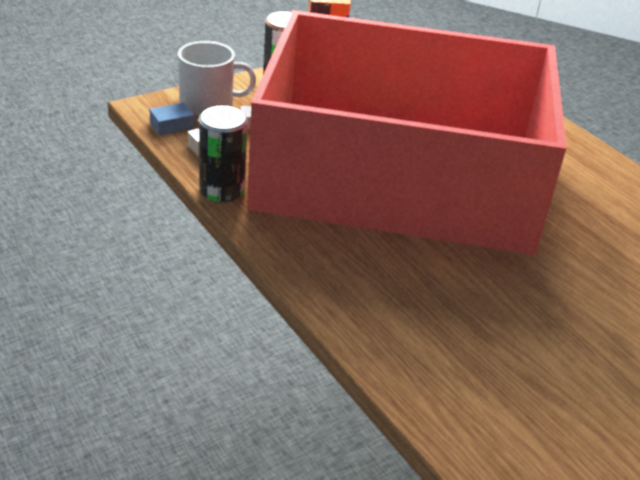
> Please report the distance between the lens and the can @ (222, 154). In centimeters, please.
121 cm
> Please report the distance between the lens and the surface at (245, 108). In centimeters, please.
143 cm
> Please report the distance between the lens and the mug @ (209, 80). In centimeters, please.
142 cm
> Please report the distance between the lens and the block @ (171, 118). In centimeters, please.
139 cm
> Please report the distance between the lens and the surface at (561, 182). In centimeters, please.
138 cm
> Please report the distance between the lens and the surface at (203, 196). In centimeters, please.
127 cm
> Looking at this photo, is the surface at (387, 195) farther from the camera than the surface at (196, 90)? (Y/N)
N
